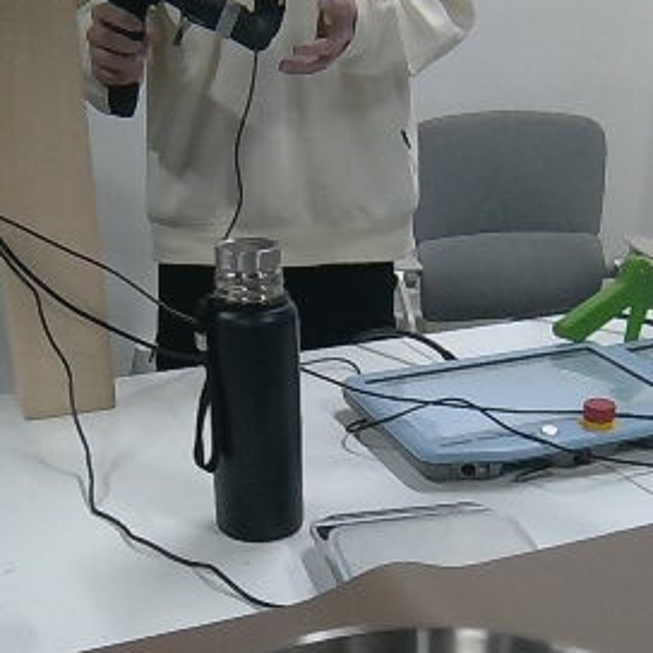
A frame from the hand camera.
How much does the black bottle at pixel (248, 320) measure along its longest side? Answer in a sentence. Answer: Measured end to end, the black bottle at pixel (248, 320) is approximately 231mm.
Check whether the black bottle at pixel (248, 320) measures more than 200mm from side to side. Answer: No
